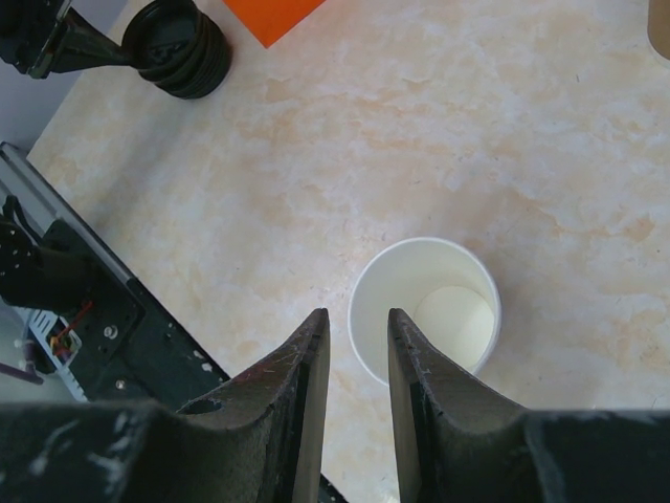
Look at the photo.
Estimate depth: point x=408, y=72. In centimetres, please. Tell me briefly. The camera is 40.2 cm from point x=408, y=72.
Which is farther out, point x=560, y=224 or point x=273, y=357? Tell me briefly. That would be point x=560, y=224.
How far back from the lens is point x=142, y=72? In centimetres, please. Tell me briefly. About 48.6 cm from the camera.
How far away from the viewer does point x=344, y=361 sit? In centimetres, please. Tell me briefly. About 36.2 cm.
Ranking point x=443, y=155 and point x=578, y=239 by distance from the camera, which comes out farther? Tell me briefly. That's point x=443, y=155.
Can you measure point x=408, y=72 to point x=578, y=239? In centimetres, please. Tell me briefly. Approximately 20.8 cm.
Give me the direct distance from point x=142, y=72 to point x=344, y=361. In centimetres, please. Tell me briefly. approx 36.4 cm
